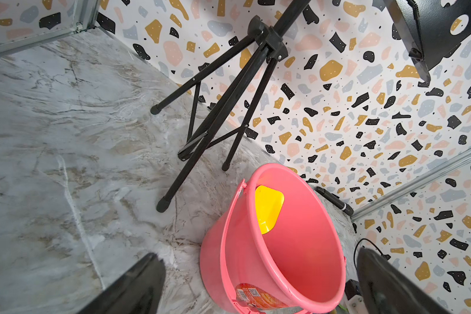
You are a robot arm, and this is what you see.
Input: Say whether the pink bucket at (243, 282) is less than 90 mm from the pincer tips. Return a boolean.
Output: False
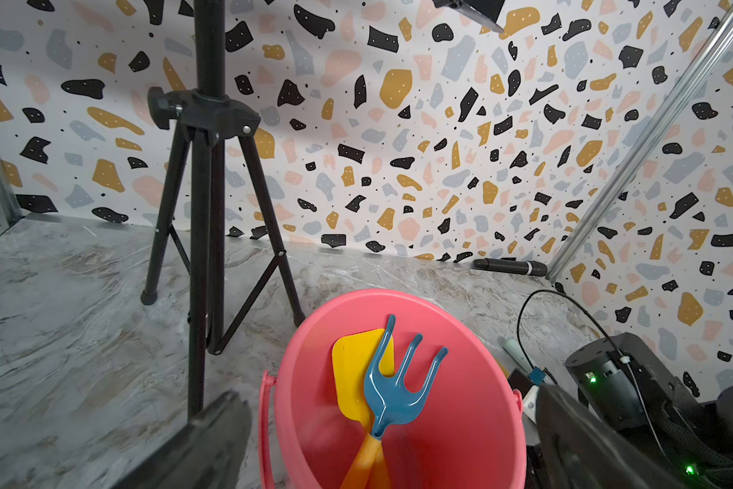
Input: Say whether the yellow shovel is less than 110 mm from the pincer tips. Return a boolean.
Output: False
